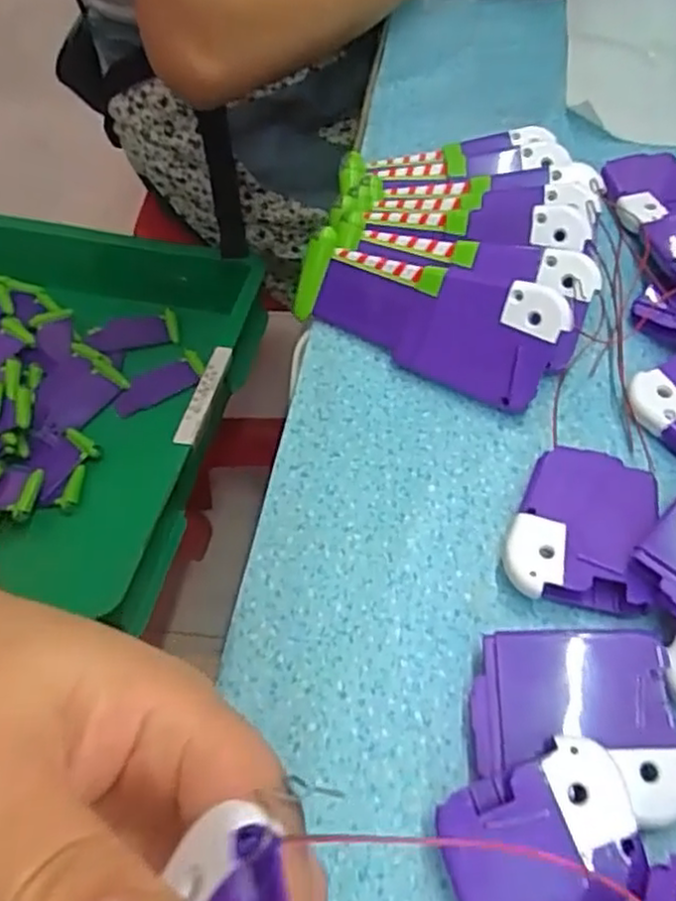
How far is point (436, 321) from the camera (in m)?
0.295
